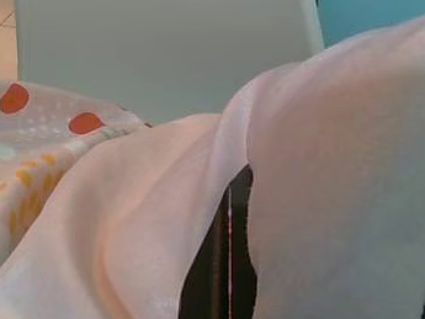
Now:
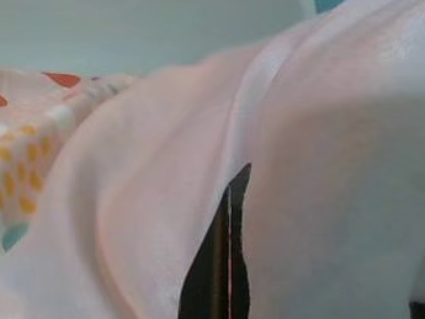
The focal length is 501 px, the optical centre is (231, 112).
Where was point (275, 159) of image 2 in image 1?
moved
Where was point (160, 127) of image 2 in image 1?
out of view
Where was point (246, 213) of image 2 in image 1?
on the gripper
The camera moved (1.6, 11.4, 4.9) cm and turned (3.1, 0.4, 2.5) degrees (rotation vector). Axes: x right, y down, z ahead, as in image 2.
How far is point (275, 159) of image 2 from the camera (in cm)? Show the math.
Match in image 1: it moved, so can't triangulate
Estimated depth ≈ 6.6 cm
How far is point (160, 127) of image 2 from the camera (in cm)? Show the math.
Match in image 1: out of view, so can't triangulate
Estimated depth ≈ 14.8 cm
